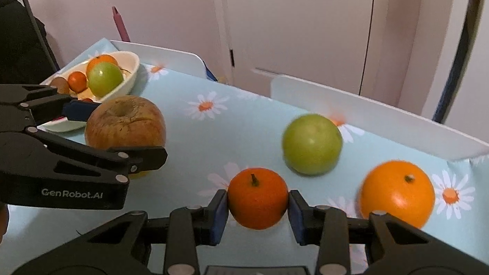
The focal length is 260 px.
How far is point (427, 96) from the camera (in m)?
0.266
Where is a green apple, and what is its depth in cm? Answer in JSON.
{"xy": [312, 144], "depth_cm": 19.7}
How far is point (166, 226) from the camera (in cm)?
8.7
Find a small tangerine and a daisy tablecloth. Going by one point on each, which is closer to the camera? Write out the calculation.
Small tangerine: pixel (258, 197), depth ~ 12.6 cm
Daisy tablecloth: pixel (218, 136), depth ~ 26.6 cm
Comparison: 12.6 < 26.6
Closer: small tangerine
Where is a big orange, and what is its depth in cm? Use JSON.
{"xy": [397, 194], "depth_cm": 15.1}
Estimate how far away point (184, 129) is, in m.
0.278
